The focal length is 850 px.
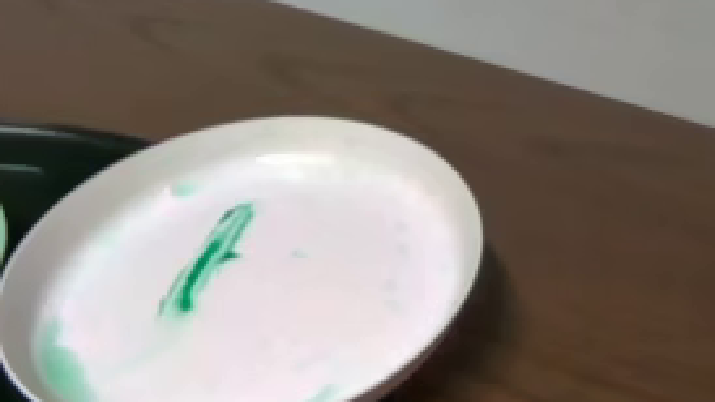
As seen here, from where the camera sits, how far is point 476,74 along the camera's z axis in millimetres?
626

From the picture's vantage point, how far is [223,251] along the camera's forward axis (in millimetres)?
389

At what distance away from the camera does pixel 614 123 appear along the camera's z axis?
0.578m

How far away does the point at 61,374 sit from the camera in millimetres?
335

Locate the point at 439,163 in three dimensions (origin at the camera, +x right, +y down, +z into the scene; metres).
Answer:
(0.039, -0.017, 0.390)

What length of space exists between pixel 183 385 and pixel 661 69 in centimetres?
41.0

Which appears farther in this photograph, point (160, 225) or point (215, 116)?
point (215, 116)

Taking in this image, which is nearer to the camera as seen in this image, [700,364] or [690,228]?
[700,364]

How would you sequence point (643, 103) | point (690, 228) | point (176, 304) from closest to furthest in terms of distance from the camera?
1. point (176, 304)
2. point (690, 228)
3. point (643, 103)

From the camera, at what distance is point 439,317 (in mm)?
329

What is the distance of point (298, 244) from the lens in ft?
1.280

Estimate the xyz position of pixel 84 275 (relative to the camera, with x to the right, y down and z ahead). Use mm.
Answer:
(-107, 30, 376)

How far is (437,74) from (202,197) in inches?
10.18

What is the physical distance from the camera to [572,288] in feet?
1.350

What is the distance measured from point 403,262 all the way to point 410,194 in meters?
0.039

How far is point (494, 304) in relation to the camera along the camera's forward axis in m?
0.398

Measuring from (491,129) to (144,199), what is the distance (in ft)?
0.778

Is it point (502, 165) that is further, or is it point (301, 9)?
point (301, 9)

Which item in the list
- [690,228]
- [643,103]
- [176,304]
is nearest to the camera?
[176,304]

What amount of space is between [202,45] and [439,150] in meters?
0.202

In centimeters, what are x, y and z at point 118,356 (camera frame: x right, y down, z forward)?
(-8.7, 5.8, 34.5)

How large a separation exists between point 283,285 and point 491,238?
12.6cm

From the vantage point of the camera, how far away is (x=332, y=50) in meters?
0.639
